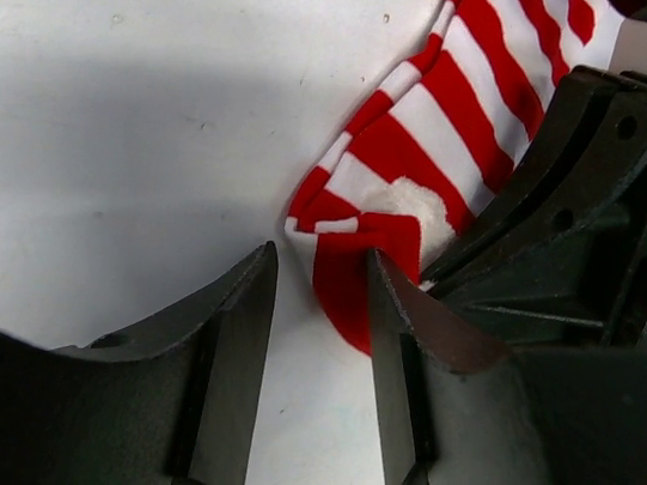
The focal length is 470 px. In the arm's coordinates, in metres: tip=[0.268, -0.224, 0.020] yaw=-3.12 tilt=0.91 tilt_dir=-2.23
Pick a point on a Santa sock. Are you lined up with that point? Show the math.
Santa sock: pixel (422, 158)
Going straight down, the gripper lands at: (312, 253)
Error right in the image ≈ 0.046 m
Error up in the image ≈ 0.028 m
Image right, in the arm's axes = (cos(yaw), sin(yaw)) = (cos(-3.12), sin(-3.12)) = (-1.000, -0.022)
Image up, in the arm's axes = (-sin(yaw), cos(yaw)) = (0.022, -1.000)
Move = error right × image right + error up × image up = 0.046 × (-1.000, -0.022) + 0.028 × (0.022, -1.000) = (-0.045, -0.029) m
Goal = tip + move = (0.268, -0.224) + (-0.045, -0.029) = (0.223, -0.253) m
Distance to move = √((-0.045)² + (-0.029)²) = 0.054 m
Lined up (within 0.02 m)? 0.054 ≥ 0.02, so no
